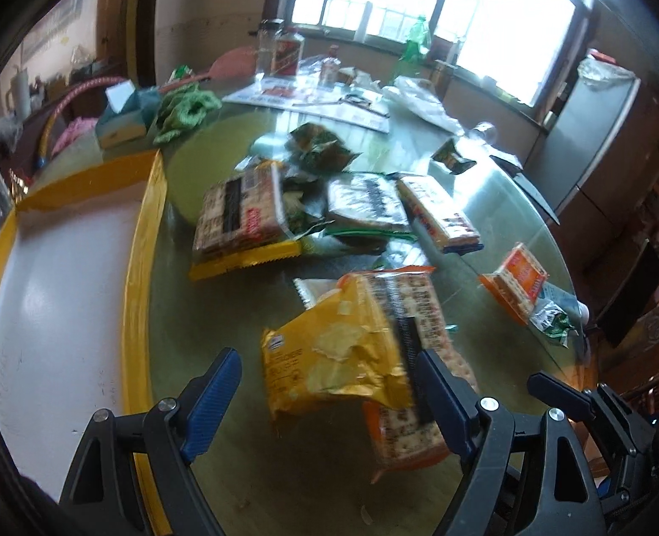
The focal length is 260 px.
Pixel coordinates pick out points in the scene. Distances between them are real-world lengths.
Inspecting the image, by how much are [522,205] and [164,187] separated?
58.1 centimetres

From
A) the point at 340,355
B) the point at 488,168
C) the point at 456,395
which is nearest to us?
the point at 456,395

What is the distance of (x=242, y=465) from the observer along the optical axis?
0.130 metres

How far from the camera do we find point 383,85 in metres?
0.657

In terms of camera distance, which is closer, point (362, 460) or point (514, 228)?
point (362, 460)

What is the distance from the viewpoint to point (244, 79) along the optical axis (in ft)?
1.684

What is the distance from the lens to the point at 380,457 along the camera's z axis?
0.324ft

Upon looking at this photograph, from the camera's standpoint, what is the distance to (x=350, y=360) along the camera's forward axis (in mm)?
103

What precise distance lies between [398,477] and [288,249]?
184 mm

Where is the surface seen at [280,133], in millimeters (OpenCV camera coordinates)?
(-70, -194, 334)

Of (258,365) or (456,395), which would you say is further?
(258,365)

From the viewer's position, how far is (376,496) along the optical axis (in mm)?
130

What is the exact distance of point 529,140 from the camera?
3.751 feet

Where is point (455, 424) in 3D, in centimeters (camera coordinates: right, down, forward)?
(4.1, 5.0, 6.6)

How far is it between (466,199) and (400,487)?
1.269 feet

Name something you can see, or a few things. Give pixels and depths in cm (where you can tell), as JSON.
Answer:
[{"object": "crumpled yellow bag", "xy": [332, 366], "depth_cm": 10.4}, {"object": "empty yellow-rimmed tray", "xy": [140, 257], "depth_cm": 14.0}, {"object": "round glass table", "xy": [231, 316]}, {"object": "orange-edged cracker pack", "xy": [421, 316], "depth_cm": 14.0}]

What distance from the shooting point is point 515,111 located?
1060mm

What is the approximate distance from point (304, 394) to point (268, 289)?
0.122 metres
